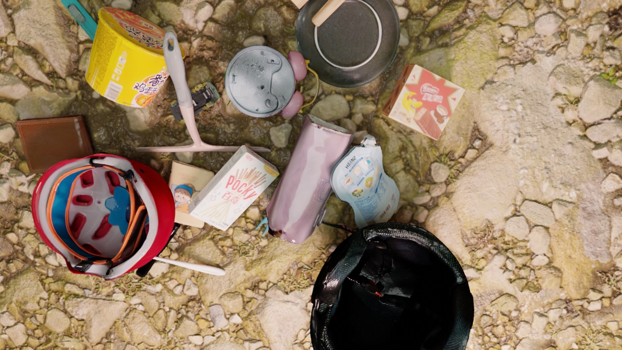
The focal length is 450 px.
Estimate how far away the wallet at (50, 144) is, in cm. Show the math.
Opposite edges: (22, 149), (88, 130)
Actual size across the line of sight ≈ 12.4 cm
Size in the image = √((88 - 22)² + (149 - 130)²) = 69 px
Depth = focal length × actual size / size in the image = 450 × 12.4 / 69 = 80.9 cm
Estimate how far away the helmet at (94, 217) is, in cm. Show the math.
Opposite edges: (31, 214), (174, 214)
Actual size across the line of sight ≈ 25.0 cm
Size in the image = 174 - 31 = 143 px
Depth = focal length × actual size / size in the image = 450 × 25.0 / 143 = 78.7 cm
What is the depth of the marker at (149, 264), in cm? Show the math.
Opposite edges: (180, 224), (138, 276)
Actual size across the line of sight ≈ 12.9 cm
Size in the image = √((180 - 138)² + (276 - 224)²) = 67 px
Depth = focal length × actual size / size in the image = 450 × 12.9 / 67 = 86.6 cm
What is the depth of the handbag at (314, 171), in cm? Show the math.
Opposite edges: (332, 123), (283, 240)
Actual size across the line of sight ≈ 21.3 cm
Size in the image = √((332 - 283)² + (240 - 123)²) = 127 px
Depth = focal length × actual size / size in the image = 450 × 21.3 / 127 = 75.5 cm
